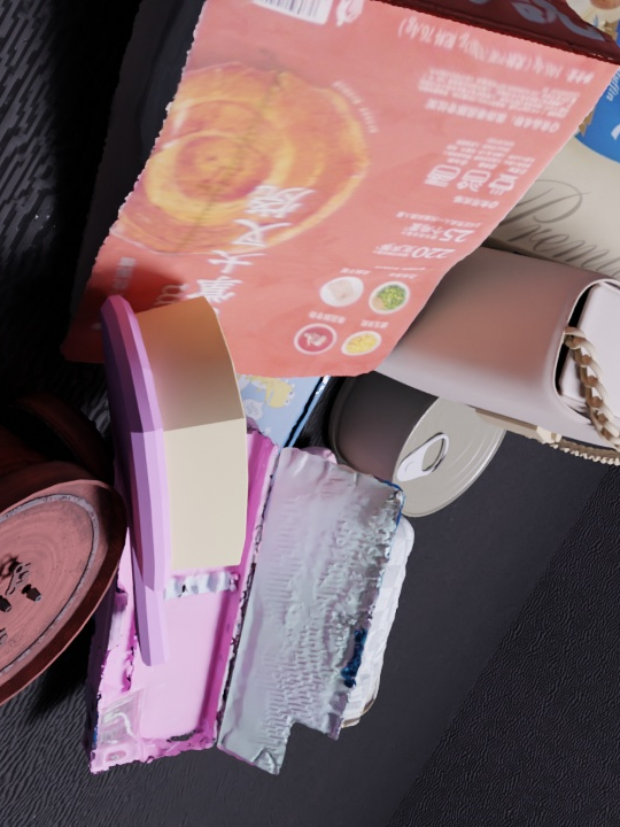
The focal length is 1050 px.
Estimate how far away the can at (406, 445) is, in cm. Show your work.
Opposite edges: (335, 394), (473, 483)
True size ~ 12.4 cm
Size in the image = sqrt((473 - 335)**2 + (483 - 394)**2) = 164 px
Distance from the camera = focal length * true size / size in the image = 1050 * 12.4 / 164 = 79.4 cm
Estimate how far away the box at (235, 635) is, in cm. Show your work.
Opposite edges: (260, 433), (260, 769)
True size ~ 19.4 cm
Size in the image = 769 - 433 = 336 px
Distance from the camera = focal length * true size / size in the image = 1050 * 19.4 / 336 = 60.6 cm
